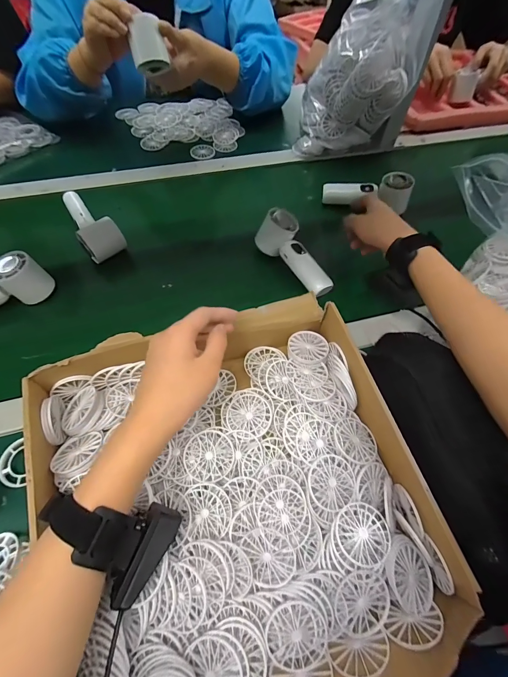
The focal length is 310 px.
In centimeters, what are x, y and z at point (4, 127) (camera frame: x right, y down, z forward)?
(-52.6, -44.5, 65.7)

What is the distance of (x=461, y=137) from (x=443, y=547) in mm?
896

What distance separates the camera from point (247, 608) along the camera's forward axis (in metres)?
0.270

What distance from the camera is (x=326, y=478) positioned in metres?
0.310

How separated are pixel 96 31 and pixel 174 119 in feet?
0.805

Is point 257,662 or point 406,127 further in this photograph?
point 406,127

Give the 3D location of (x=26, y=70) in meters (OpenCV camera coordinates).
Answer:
(-0.434, -0.510, 0.594)

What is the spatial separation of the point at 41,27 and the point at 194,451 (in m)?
0.884

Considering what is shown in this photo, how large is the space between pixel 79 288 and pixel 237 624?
50.5 centimetres

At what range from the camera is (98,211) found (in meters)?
0.722

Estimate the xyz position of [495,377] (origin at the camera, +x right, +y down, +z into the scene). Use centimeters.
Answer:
(22.3, 3.6, 28.9)

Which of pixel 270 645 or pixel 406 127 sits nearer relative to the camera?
pixel 270 645

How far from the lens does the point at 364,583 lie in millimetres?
270

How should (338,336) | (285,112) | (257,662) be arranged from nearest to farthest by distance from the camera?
1. (257,662)
2. (338,336)
3. (285,112)

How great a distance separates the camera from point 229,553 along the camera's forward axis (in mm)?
278

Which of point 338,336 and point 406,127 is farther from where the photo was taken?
point 406,127

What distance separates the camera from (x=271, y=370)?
1.269 feet

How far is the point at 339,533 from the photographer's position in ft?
0.952

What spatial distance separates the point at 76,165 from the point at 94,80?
0.154 m

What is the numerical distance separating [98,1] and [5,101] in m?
0.391

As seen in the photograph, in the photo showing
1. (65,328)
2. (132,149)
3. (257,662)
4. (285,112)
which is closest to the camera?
(257,662)

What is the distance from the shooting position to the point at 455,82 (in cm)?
74.5

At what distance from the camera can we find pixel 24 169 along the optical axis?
2.070ft
